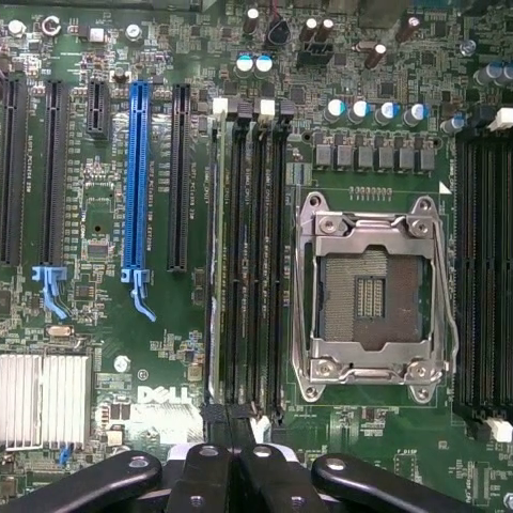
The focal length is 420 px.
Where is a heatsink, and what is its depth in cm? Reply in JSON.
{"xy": [39, 392], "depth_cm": 19.8}
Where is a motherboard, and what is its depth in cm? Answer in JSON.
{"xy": [181, 213], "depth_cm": 20.8}
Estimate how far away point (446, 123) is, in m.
0.215
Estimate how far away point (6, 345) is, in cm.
20.8
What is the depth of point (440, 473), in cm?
21.1
